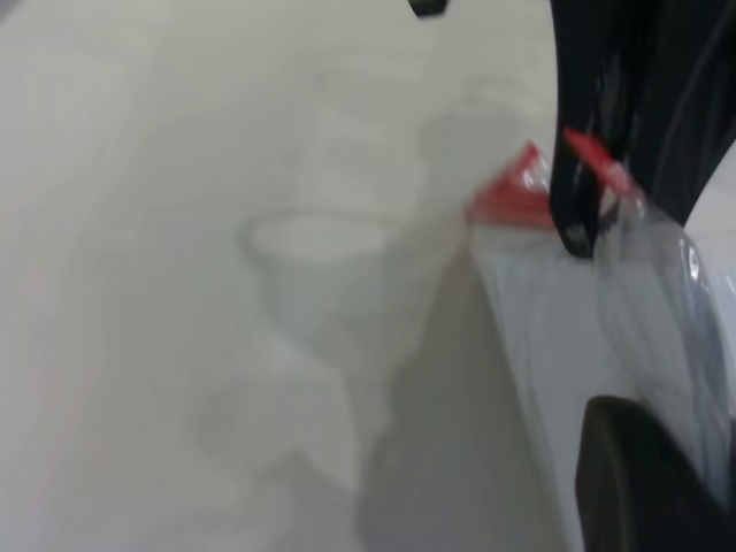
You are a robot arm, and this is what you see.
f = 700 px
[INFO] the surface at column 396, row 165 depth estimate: 34.3 cm
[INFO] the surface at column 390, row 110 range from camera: 37.0 cm
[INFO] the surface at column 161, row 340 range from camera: 26.4 cm
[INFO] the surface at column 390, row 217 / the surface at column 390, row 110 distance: 8.0 cm
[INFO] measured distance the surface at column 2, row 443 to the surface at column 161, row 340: 6.1 cm
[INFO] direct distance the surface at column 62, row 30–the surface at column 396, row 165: 19.9 cm
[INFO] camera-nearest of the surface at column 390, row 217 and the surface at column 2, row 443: the surface at column 2, row 443
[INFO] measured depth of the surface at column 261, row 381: 25.4 cm
